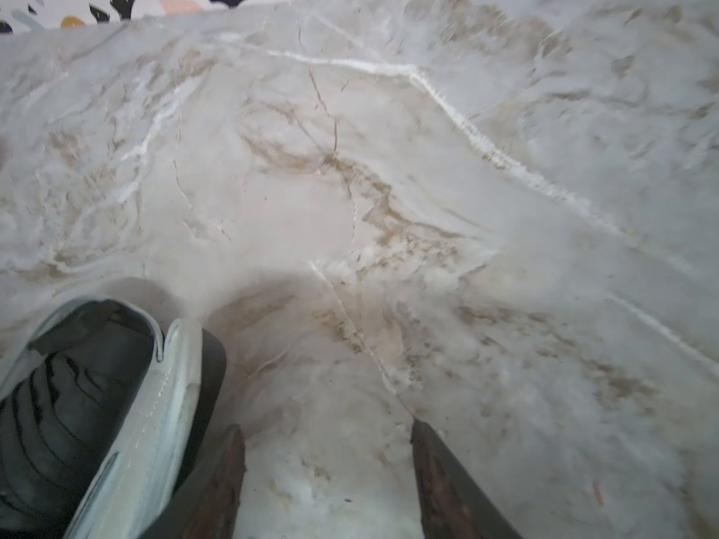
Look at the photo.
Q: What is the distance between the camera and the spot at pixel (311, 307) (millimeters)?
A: 179 mm
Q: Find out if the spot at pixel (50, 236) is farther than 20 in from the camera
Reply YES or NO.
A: NO
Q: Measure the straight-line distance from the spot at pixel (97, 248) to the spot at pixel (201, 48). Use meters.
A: 0.222 m
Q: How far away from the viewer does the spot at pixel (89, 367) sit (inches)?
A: 6.0 in
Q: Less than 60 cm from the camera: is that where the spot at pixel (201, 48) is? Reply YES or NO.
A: YES
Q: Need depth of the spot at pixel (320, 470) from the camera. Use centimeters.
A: 14.6 cm
